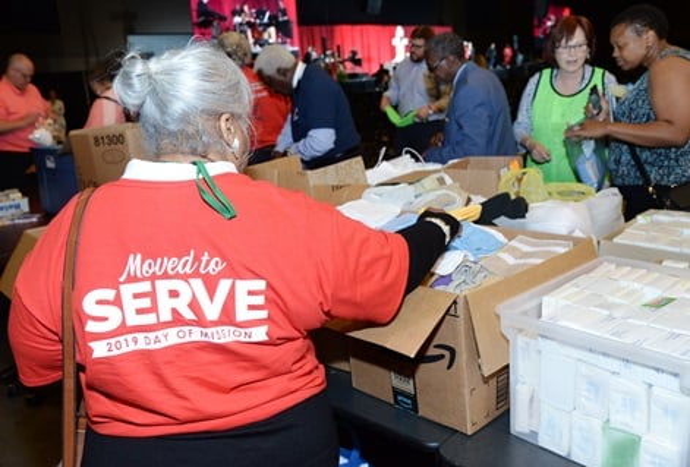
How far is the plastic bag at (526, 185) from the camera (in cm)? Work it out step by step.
Edge pixels: (498, 186), (545, 186)
Real size: about 14.7 cm
Size in pixels = 545 - 498 = 47 px
Focal length: about 600 px
Depth = focal length * real size / size in pixels = 600 * 14.7 / 47 = 187.7 cm
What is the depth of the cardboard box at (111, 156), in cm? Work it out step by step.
Edge pixels: (74, 162), (144, 148)
Real size: about 26.1 cm
Size in pixels = sqrt((144 - 74)^2 + (162 - 148)^2) = 71 px
Depth = focal length * real size / size in pixels = 600 * 26.1 / 71 = 220.6 cm
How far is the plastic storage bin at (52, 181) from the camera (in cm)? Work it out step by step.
Edge pixels: (41, 147), (53, 215)
Real size: about 37.0 cm
Size in pixels = sqrt((53 - 41)^2 + (215 - 147)^2) = 69 px
Depth = focal length * real size / size in pixels = 600 * 37.0 / 69 = 321.7 cm
